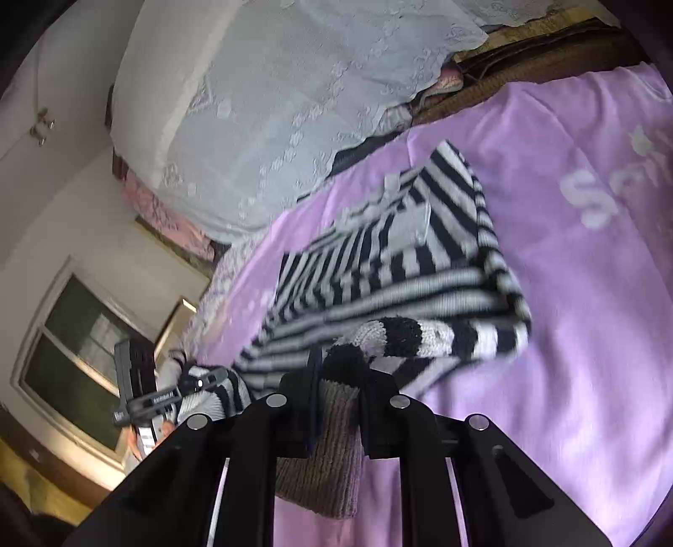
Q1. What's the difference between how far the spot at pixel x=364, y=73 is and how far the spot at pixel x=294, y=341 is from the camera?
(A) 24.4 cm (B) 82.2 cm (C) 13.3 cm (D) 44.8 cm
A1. C

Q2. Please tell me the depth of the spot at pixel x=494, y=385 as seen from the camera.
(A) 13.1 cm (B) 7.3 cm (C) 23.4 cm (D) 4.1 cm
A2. A

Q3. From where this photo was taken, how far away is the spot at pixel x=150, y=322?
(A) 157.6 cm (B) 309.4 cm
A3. A

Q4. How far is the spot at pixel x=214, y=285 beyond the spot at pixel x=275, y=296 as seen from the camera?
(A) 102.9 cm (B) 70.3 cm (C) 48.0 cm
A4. B

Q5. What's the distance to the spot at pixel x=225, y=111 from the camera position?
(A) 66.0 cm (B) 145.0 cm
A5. A

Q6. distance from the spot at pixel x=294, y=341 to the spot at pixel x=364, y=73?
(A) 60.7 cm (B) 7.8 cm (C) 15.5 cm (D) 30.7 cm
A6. A

